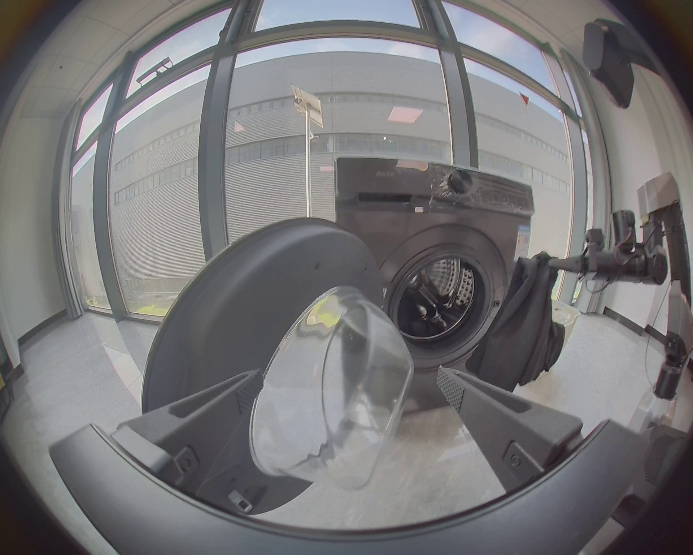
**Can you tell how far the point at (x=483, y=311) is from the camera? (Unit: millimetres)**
492 mm.

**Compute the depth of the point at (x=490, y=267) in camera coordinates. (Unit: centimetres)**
45.2 cm.

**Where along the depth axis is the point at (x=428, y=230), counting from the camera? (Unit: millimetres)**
421 mm.

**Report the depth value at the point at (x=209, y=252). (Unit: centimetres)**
92.0 cm.

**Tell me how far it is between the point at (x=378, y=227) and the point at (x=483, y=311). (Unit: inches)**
16.5 in.

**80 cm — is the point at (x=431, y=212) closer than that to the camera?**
Yes.

